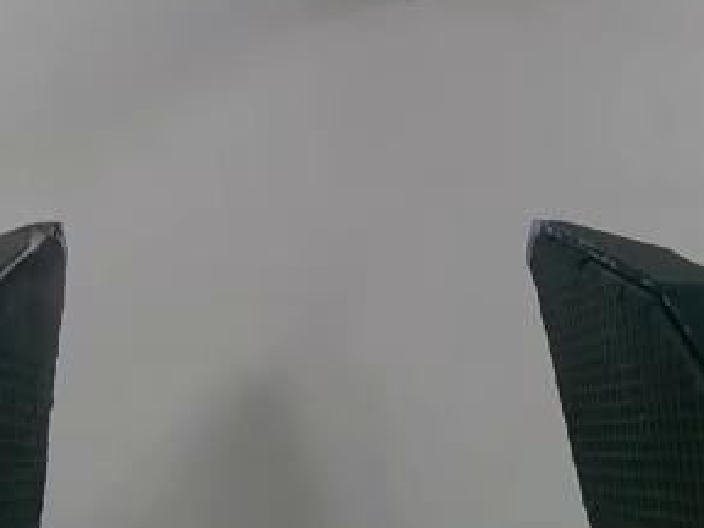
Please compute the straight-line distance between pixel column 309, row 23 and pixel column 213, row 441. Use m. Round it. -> Best guess: 0.08 metres.
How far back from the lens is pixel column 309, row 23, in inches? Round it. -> About 7 inches.
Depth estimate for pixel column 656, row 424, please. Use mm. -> 81 millimetres.
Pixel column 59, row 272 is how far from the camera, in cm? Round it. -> Roughly 10 centimetres from the viewpoint.
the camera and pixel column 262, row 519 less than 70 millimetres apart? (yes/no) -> no
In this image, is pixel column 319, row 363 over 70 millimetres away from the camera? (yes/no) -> yes
